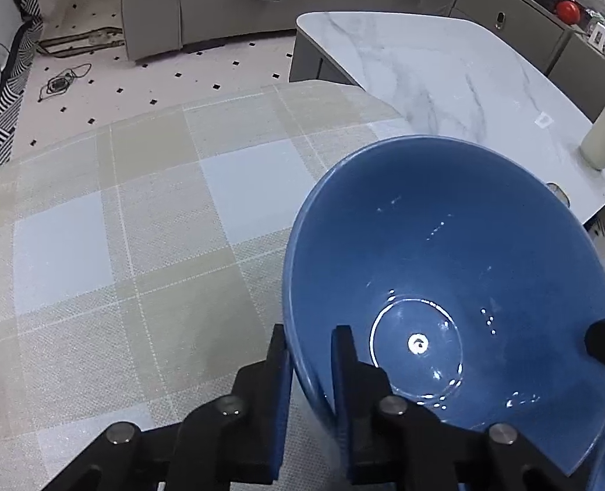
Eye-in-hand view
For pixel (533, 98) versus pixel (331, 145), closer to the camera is pixel (331, 145).
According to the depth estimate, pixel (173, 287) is 0.211 metres from the camera.
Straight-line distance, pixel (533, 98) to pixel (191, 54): 1.161 metres.
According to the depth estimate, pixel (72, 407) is 0.161 metres from the camera.
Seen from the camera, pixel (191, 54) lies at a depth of 1.171 metres.
